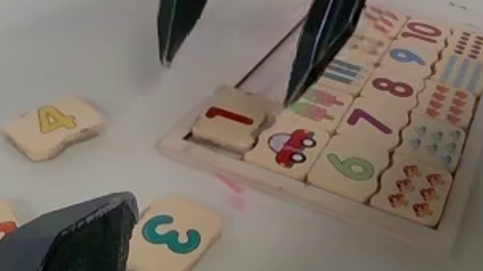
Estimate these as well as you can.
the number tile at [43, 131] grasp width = 1.4 inches
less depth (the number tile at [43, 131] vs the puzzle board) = The number tile
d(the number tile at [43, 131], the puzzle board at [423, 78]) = 7.5 inches
